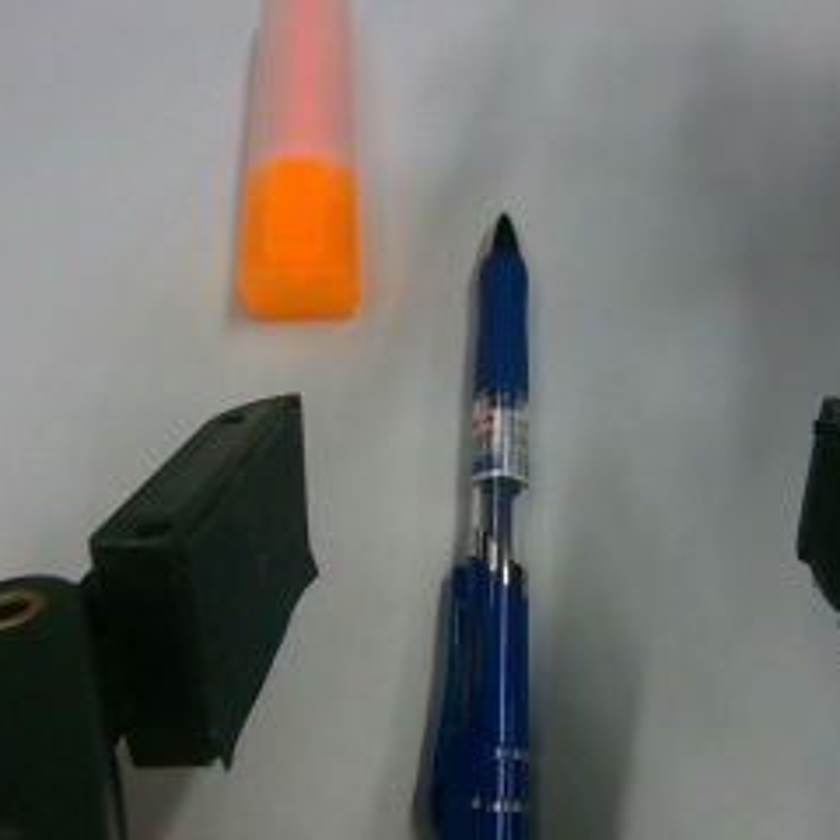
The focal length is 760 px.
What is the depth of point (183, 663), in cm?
7.0
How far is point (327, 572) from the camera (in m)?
0.145
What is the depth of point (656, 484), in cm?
16.0
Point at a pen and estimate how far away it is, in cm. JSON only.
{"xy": [477, 785], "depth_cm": 11.9}
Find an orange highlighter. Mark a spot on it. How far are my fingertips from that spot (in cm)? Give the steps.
Where the fingertips would meet: at (551, 471), depth ~ 11.4 cm
Orange highlighter: at (299, 225), depth ~ 16.9 cm
Forward = object depth - fingertip depth = 16.9 - 11.4 = 5.5 cm
Right of the fingertips ~ -5.1 cm
Down from the fingertips ~ -5.1 cm
Straight-line distance = sqrt(forward**2 + right**2 + down**2) = sqrt(5.5**2 + (-5.1)**2 + (-5.1)**2) = 9.1 cm
